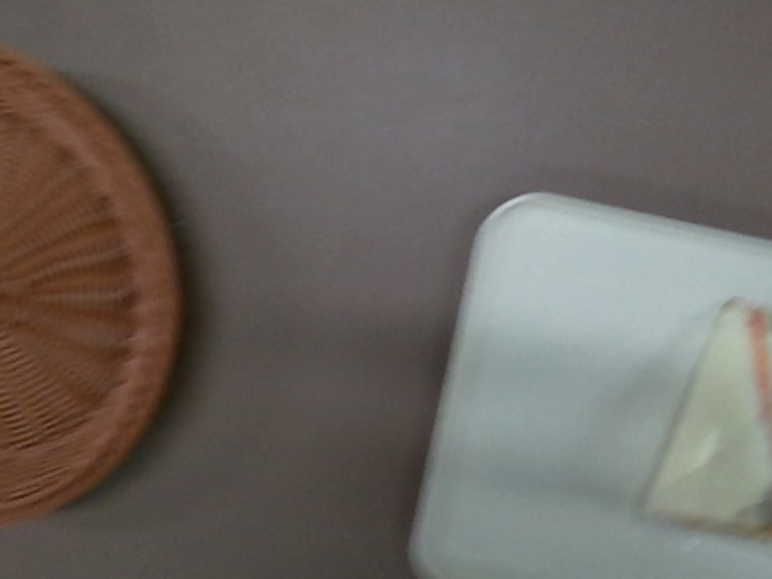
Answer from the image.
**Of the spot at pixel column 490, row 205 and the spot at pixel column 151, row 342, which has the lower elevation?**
spot at pixel column 490, row 205

